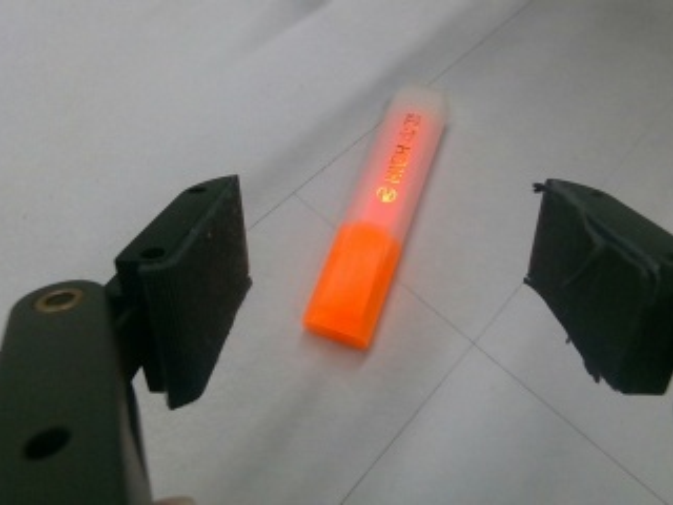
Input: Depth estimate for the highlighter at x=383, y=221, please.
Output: 16.7 centimeters
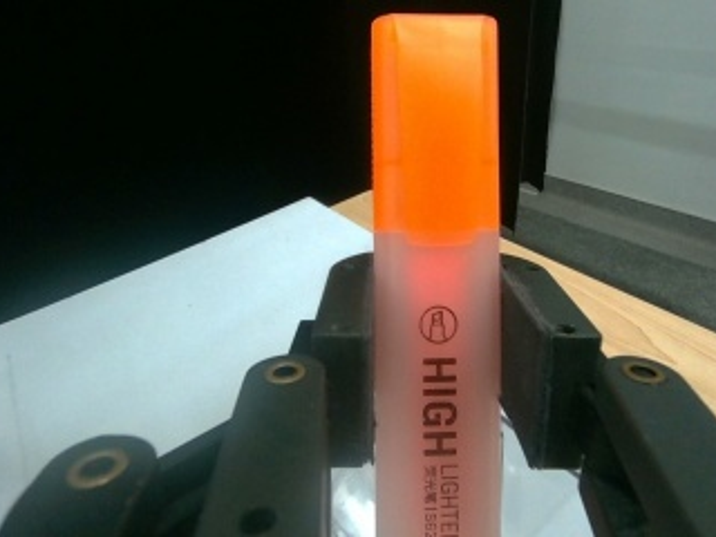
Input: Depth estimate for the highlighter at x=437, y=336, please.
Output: 7.7 centimeters
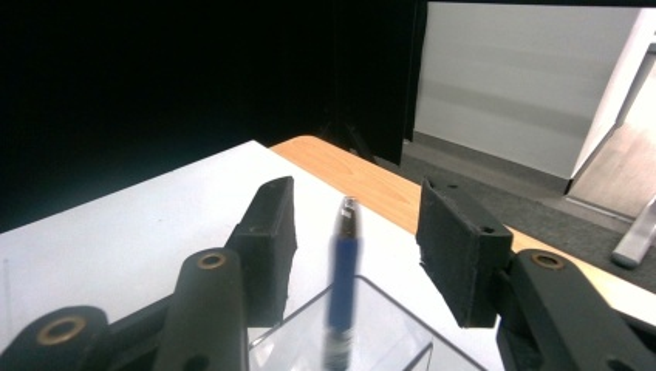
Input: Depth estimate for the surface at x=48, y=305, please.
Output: 26.5 centimeters
